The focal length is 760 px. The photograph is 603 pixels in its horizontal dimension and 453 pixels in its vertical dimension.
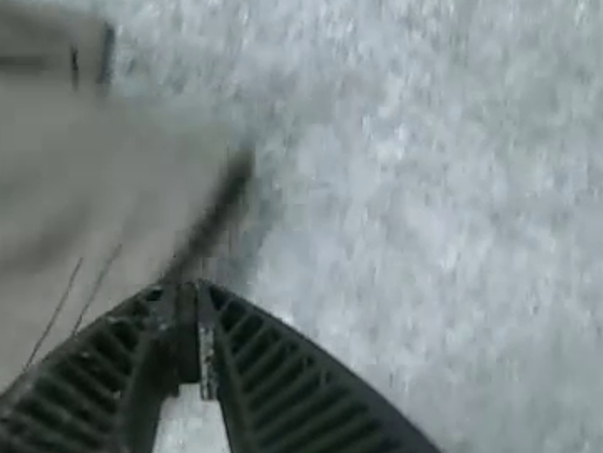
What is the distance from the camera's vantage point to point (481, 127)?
22.6 centimetres

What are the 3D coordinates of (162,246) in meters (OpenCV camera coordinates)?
(-0.042, 0.006, 0.227)

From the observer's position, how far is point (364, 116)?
0.728ft

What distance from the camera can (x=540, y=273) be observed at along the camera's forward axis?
24.0 centimetres

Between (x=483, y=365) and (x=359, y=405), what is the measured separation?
155 millimetres

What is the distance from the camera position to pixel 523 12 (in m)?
0.218

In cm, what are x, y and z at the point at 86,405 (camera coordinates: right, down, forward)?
(-2.8, 2.3, 9.8)

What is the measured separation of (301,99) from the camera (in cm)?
21.9

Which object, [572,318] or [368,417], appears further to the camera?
[572,318]

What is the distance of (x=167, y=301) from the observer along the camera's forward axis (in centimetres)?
12.5

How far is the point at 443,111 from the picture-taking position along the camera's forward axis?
0.223 meters

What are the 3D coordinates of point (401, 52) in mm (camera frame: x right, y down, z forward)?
(29, -50, 218)

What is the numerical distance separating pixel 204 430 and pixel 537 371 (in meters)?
0.107

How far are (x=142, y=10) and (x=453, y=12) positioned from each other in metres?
0.088

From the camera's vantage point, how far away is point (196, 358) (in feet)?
0.410

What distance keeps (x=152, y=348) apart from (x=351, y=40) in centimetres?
13.0

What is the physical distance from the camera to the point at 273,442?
96mm

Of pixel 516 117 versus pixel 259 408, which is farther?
pixel 516 117

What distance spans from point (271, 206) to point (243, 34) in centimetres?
5.1

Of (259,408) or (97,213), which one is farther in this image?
(97,213)

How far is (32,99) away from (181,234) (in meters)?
0.058
